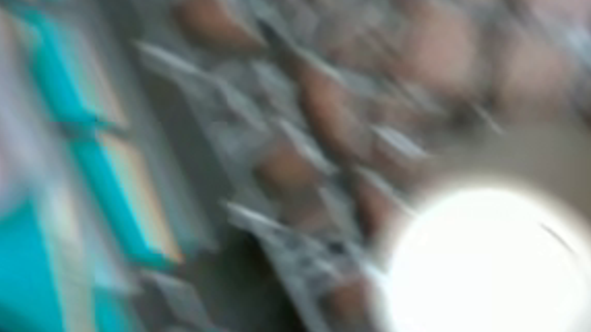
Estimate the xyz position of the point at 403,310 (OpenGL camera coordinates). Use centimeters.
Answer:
(2.6, -3.5, -15.9)

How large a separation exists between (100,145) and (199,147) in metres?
0.048

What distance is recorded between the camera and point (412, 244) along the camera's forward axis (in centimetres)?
15.5

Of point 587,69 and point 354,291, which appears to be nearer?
point 587,69

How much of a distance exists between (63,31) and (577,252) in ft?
0.636

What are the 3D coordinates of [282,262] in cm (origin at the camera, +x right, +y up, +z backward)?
(-0.5, -4.3, -29.3)

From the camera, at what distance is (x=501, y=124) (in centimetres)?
24.7

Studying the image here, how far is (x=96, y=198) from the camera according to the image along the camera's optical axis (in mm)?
227

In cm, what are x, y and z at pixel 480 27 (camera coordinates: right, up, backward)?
(6.7, 5.0, -24.2)

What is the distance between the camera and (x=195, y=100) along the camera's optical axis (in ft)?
0.953

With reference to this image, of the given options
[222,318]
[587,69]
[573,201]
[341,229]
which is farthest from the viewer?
[341,229]

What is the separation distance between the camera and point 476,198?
146 millimetres

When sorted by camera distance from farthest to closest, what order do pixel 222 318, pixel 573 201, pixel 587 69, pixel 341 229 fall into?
pixel 341 229 → pixel 222 318 → pixel 587 69 → pixel 573 201

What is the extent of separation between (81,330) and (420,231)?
27.3 cm

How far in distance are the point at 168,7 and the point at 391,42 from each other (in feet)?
0.334

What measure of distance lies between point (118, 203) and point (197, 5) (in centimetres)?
10.0

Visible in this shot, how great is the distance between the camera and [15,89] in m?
0.223

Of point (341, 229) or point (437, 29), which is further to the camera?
point (341, 229)

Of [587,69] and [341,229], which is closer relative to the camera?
[587,69]

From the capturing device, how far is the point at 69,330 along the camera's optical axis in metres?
0.375

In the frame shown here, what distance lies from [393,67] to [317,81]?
0.032 metres

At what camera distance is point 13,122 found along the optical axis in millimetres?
223

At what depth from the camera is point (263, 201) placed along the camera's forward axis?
0.295m
